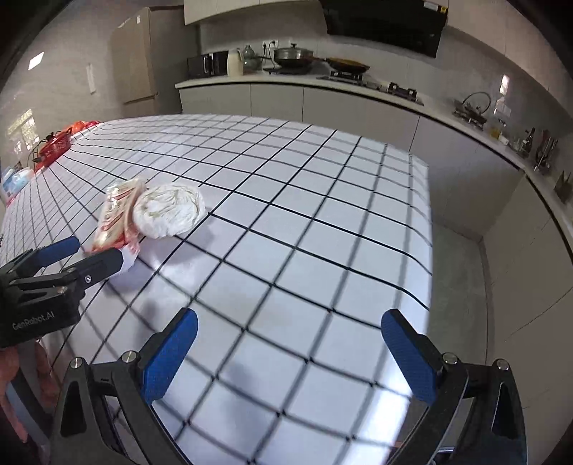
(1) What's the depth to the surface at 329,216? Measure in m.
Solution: 0.19 meters
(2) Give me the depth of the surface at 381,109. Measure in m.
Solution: 1.03 meters
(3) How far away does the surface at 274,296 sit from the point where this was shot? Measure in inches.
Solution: 5 inches
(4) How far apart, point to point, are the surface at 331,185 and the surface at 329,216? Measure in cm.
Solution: 5 centimeters
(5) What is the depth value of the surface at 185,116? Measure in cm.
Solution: 41 centimeters
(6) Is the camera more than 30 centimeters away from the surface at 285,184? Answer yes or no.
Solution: no
